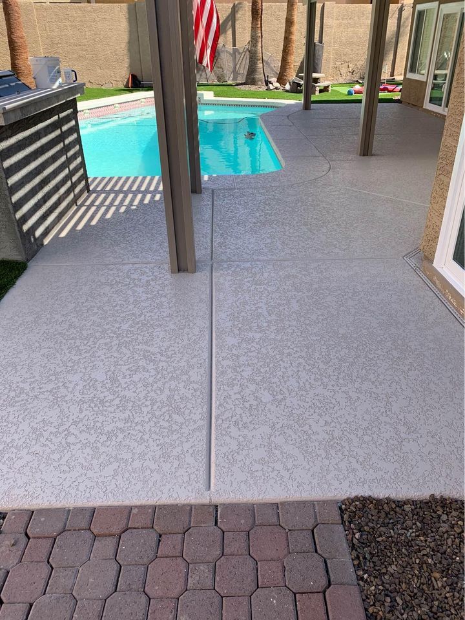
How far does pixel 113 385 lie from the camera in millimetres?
2752

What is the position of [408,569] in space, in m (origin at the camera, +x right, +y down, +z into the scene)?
(0.65, 0.96, 1.78)

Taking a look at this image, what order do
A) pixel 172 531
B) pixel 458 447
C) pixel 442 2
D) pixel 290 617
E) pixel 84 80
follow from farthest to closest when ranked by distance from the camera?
pixel 84 80 > pixel 442 2 > pixel 458 447 > pixel 172 531 > pixel 290 617

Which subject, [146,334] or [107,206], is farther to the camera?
[107,206]

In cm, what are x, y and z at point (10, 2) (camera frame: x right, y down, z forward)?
(-656, -911, 1413)

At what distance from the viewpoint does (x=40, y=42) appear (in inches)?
715

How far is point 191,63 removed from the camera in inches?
204

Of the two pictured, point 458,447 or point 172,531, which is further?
point 458,447

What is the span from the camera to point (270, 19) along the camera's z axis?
1852cm

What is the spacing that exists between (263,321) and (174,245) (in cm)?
108

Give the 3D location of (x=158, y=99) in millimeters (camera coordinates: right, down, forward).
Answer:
(-525, -1493, 3393)

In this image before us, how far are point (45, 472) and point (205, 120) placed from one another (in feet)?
40.5

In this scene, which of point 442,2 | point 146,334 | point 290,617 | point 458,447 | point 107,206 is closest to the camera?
point 290,617

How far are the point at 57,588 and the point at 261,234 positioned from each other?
3.62 m

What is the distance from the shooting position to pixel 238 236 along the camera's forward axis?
15.5ft

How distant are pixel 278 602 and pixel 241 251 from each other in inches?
123

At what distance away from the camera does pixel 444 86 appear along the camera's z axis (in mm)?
10523

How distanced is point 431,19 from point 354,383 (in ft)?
39.8

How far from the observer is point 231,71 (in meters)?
19.5

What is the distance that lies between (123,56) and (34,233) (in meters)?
16.9

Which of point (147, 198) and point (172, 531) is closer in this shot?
point (172, 531)

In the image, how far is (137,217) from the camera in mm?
5281

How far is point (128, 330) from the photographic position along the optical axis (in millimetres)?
3248
